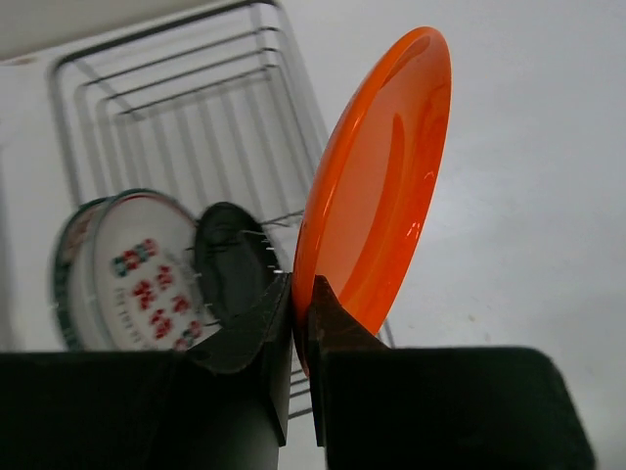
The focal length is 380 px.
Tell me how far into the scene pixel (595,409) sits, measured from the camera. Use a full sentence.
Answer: Measured from the camera, pixel (595,409) is 422 millimeters away.
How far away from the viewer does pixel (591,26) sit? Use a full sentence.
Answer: In camera coordinates, pixel (591,26) has a depth of 488 millimeters.
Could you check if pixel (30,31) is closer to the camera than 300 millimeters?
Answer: Nope.
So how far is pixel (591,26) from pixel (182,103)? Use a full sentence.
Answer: The 3D distance between pixel (591,26) and pixel (182,103) comes to 537 millimeters.
